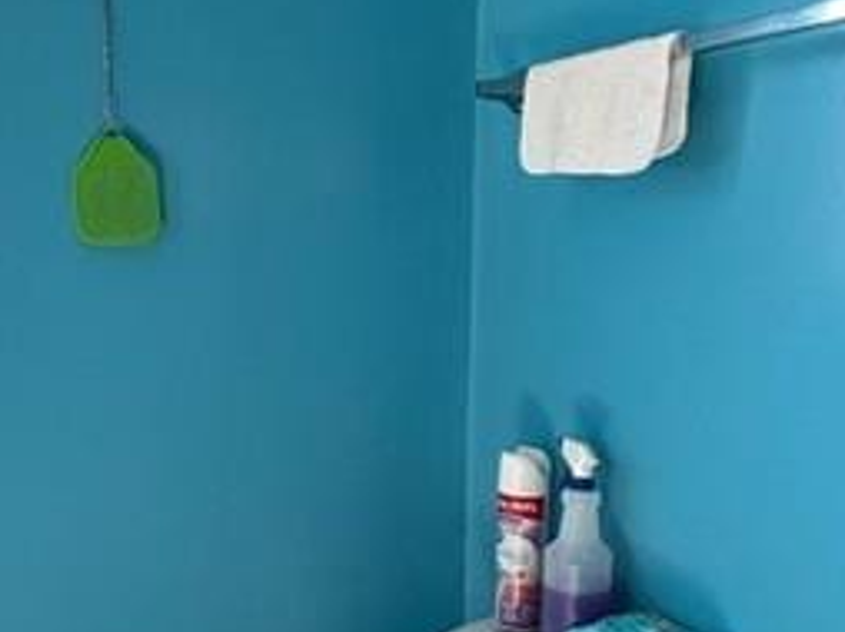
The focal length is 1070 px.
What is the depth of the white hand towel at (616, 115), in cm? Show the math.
Endpoints: (517, 109), (689, 108)
Actual span ≈ 19.7 cm
Span in the image = sqrt((689 - 517)^2 + (109 - 108)^2) = 172 px
Distance from the camera = focal length * actual span / span in the image = 1070 * 19.7 / 172 = 122.6 cm
